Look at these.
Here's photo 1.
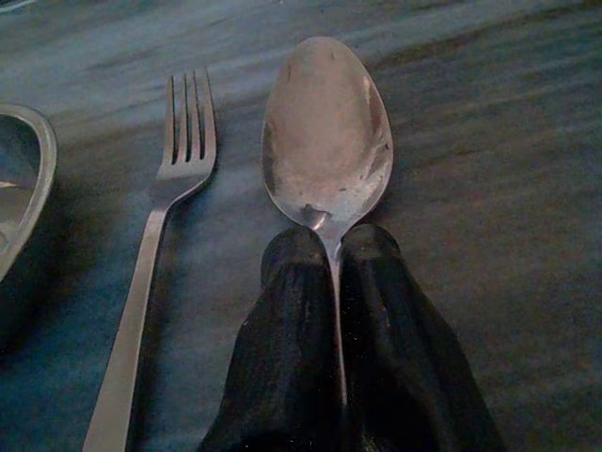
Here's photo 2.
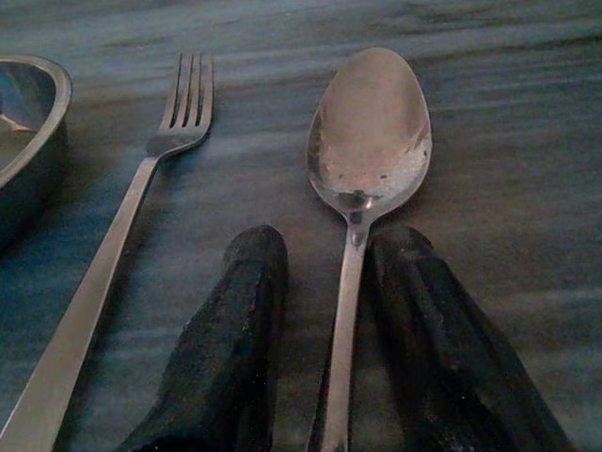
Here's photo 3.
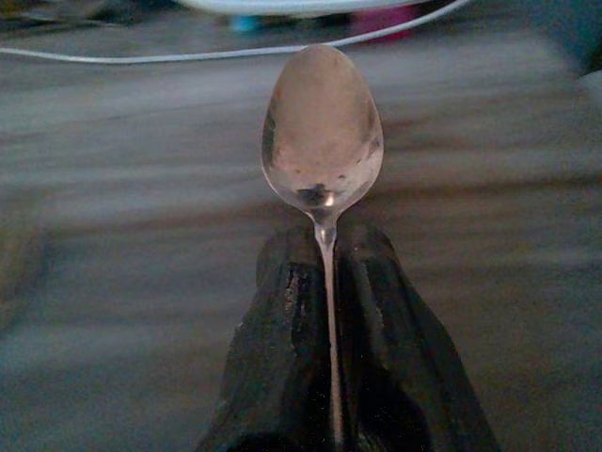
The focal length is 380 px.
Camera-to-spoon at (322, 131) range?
~125 millimetres

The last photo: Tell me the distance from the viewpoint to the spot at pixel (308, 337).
~61 millimetres

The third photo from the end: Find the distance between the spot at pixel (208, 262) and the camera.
~113 millimetres

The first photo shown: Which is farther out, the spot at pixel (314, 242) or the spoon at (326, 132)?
The spoon at (326, 132)

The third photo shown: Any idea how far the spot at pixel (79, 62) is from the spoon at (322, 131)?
~228 millimetres

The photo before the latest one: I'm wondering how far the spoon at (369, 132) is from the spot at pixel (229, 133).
~57 millimetres

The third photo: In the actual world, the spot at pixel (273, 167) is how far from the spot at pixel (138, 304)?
~60 millimetres

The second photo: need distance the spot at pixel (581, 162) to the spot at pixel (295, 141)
~94 millimetres

